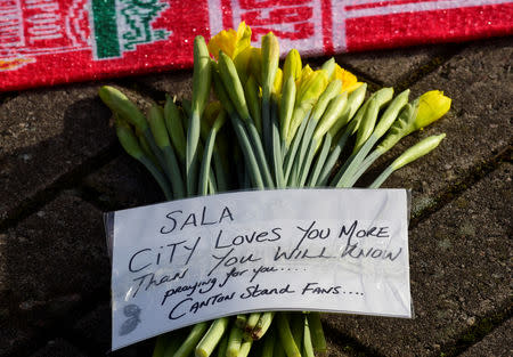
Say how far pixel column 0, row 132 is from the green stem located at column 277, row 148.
245 millimetres.
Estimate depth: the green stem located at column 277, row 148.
691 millimetres.
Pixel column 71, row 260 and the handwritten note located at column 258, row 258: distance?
153 millimetres.
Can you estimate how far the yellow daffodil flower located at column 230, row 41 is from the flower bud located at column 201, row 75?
35 millimetres.
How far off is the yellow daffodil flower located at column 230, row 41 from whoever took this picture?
734 millimetres.
